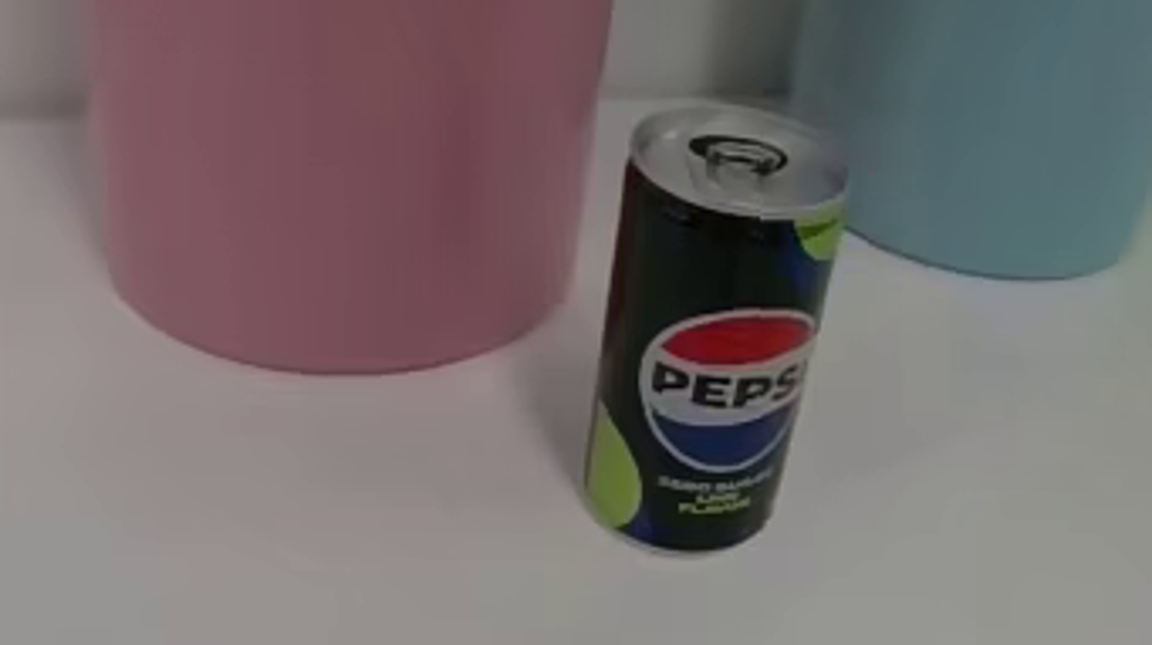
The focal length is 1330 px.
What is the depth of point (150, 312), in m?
0.390
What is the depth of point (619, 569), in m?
0.334
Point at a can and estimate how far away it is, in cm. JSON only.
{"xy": [721, 278], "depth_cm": 29.6}
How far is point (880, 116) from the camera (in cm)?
47.7
